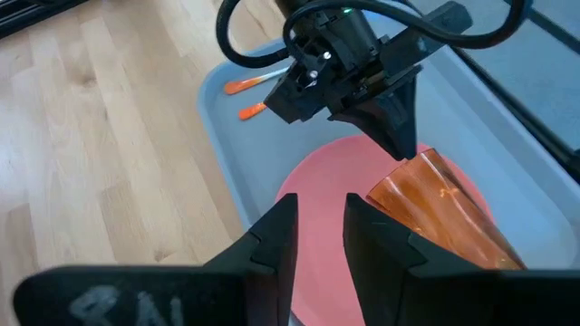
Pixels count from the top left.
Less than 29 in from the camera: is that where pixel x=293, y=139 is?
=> yes
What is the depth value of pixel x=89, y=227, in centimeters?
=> I'd estimate 39.0 cm.
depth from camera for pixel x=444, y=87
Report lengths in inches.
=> Depth: 16.2 in.
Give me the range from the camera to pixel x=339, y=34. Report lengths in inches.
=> 9.1 in or so.
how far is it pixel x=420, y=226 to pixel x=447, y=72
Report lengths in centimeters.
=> Straight line: 25.1 cm.
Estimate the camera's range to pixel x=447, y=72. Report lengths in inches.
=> The depth is 16.1 in.
